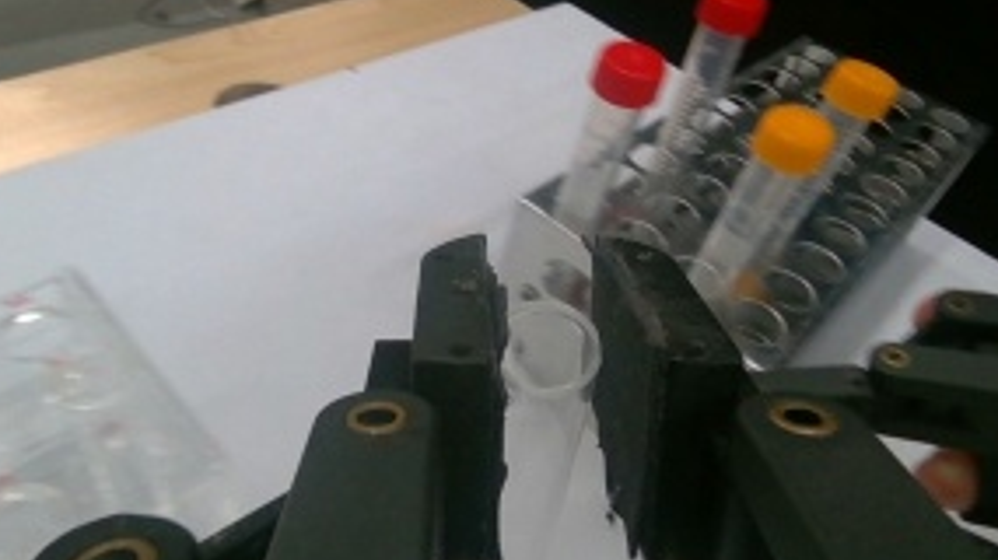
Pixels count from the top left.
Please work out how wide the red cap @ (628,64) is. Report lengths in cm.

1.9 centimeters

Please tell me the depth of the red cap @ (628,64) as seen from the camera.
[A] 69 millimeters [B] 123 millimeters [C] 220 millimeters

[C] 220 millimeters

